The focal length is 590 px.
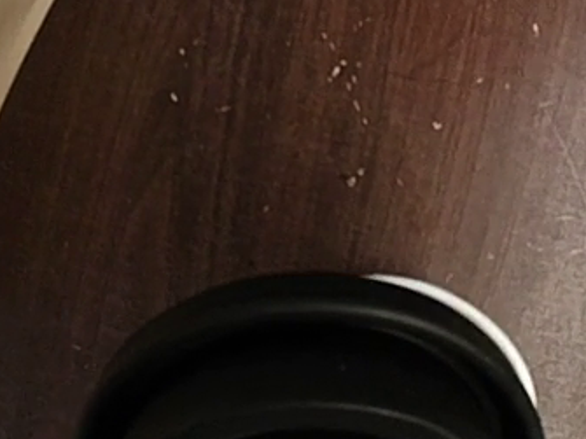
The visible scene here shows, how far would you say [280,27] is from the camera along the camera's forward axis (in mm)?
256

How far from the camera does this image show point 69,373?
0.28m

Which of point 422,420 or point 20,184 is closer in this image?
point 422,420

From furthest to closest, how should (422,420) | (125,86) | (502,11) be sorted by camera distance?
(125,86) > (502,11) > (422,420)

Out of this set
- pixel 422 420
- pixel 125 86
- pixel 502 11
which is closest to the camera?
pixel 422 420

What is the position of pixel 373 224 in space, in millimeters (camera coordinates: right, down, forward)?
(35, 2, 253)

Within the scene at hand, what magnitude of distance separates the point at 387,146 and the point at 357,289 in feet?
0.57

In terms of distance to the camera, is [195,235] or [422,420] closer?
[422,420]

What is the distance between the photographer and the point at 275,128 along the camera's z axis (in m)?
0.26

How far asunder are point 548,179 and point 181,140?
16.6 centimetres

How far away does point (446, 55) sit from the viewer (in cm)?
24.5

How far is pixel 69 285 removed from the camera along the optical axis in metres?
0.28

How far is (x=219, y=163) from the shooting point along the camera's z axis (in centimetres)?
26.3

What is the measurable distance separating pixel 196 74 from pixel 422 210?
0.12m

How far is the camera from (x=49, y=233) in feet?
0.91

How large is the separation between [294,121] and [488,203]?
0.09 m

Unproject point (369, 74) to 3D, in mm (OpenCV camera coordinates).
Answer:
(34, -63, 250)

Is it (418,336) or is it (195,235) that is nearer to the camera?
(418,336)

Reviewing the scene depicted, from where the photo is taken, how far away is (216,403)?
77mm

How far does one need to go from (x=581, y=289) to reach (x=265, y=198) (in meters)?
0.15

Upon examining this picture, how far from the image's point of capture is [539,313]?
243mm

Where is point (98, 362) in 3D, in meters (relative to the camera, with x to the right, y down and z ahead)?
(-0.097, 0.071, 0.277)

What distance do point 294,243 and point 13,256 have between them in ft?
0.49
